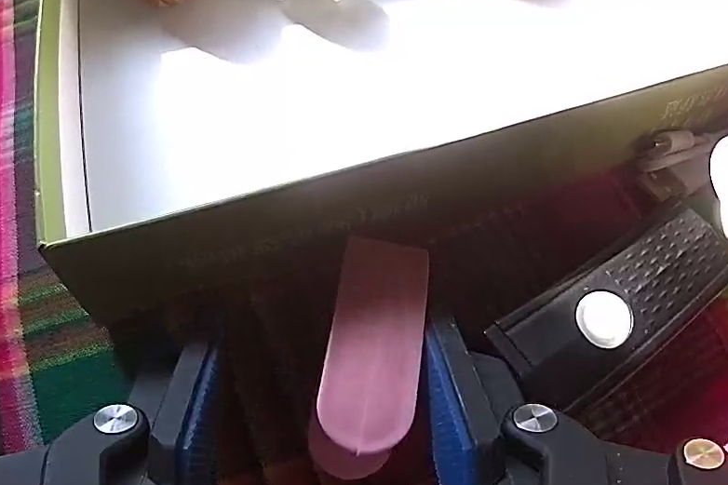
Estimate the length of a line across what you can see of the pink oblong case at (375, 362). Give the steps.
Physical span: about 1.8 cm
Opposite edges: (326, 352), (420, 371)
Span in pixels = sqrt((420 - 326)^2 + (371 - 352)^2) = 96 px
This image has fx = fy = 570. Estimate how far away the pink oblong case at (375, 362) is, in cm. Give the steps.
Depth = focal length * physical span / span in pixels = 570 * 1.8 / 96 = 10.7 cm
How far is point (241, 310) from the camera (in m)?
0.13
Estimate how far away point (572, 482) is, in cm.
6.3
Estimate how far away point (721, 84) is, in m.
0.14
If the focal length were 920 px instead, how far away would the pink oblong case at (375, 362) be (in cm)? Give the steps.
Depth = focal length * physical span / span in pixels = 920 * 1.8 / 96 = 17.2 cm
